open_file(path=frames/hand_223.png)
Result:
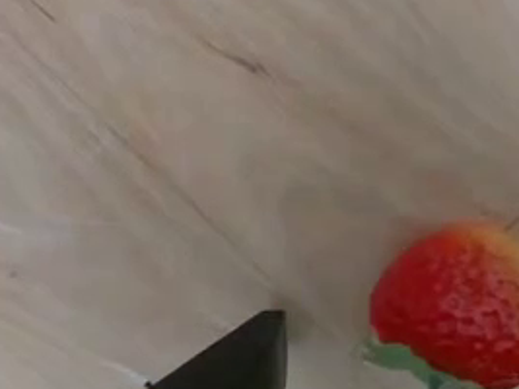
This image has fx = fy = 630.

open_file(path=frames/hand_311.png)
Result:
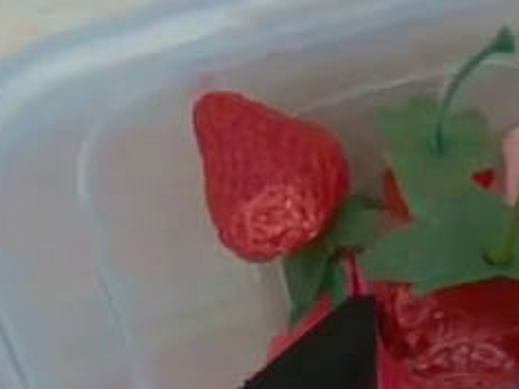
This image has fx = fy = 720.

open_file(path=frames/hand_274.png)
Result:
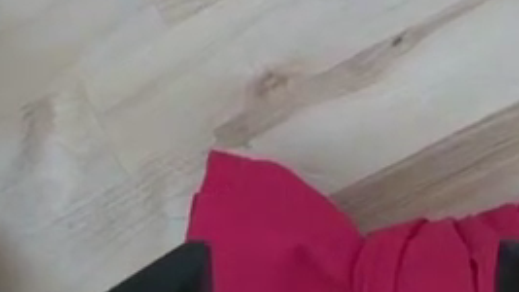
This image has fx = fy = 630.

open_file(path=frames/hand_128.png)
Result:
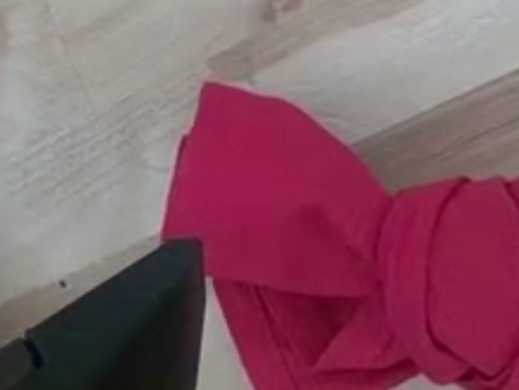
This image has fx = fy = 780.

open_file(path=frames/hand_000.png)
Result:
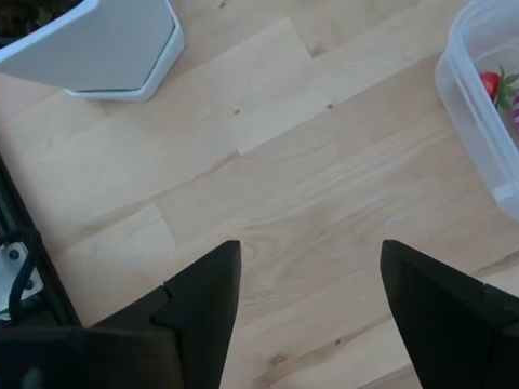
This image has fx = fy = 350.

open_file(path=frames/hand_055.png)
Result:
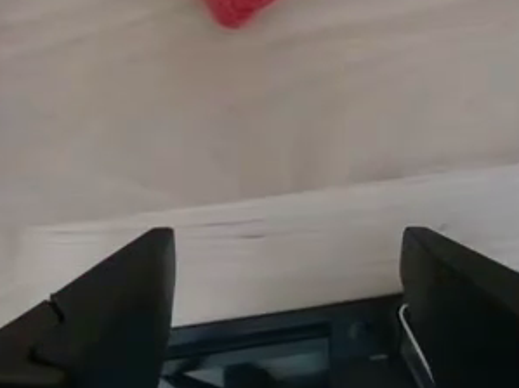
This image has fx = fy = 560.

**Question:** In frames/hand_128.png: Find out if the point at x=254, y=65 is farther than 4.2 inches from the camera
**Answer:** yes

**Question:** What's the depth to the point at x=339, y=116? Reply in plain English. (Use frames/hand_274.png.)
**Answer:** From the lens, the point at x=339, y=116 is about 10.4 inches away.

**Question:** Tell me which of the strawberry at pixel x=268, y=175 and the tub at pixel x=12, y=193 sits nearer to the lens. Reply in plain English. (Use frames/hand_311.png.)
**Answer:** Between the strawberry at pixel x=268, y=175 and the tub at pixel x=12, y=193, the one that comes first in depth is the strawberry.

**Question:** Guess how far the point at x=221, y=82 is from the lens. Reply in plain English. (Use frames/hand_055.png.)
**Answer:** The distance from the camera to the point at x=221, y=82 is 6.4 inches.

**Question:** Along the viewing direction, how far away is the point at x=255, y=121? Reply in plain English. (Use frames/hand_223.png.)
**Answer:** The point at x=255, y=121 is at a depth of 3.7 inches.

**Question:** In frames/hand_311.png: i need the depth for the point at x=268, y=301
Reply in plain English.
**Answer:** The point at x=268, y=301 sits 7.2 inches from the camera.

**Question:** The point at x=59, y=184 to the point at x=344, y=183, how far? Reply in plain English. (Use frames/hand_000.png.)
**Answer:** The distance separating the point at x=59, y=184 and the point at x=344, y=183 is roughly 10.8 inches.

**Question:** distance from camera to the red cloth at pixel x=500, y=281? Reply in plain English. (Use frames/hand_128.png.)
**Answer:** The photo places the red cloth at pixel x=500, y=281 at a depth of 8.6 inches.

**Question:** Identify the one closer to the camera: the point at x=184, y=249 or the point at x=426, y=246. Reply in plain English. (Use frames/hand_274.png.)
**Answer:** Between the point at x=426, y=246 and the point at x=184, y=249, the nearer to the camera turns out to be the point at x=184, y=249.

